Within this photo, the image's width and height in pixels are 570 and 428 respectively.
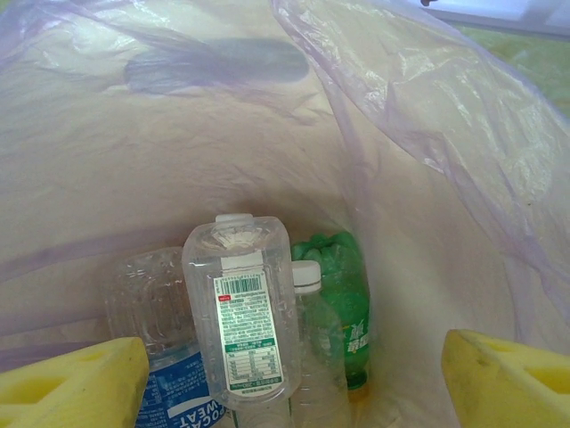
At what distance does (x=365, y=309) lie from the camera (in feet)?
1.002

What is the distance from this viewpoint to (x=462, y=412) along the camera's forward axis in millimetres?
84

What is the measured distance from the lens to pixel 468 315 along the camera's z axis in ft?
0.552

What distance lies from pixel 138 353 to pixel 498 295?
0.137 meters

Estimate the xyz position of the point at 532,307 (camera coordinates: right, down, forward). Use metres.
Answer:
(0.091, 0.034, 0.128)

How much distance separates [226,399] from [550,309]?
0.166m

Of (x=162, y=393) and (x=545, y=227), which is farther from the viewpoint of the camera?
(x=162, y=393)

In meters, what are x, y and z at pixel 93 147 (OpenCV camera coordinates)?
(-0.101, -0.035, 0.179)

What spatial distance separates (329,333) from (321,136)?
15.8 cm

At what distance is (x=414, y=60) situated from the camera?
123 millimetres

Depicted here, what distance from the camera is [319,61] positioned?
0.144 metres

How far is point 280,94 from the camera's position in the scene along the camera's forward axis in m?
0.182

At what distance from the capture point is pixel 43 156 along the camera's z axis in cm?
16.0

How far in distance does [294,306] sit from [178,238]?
0.135 m

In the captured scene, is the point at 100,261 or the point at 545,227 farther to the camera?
the point at 100,261

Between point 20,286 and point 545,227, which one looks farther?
point 20,286

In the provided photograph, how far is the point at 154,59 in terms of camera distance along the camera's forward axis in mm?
154

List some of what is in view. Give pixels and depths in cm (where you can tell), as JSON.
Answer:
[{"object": "clear white-labelled bottle", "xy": [240, 321]}, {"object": "green bottle", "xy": [343, 303], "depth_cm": 29.9}, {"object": "pink liner", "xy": [427, 116], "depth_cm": 12.8}]
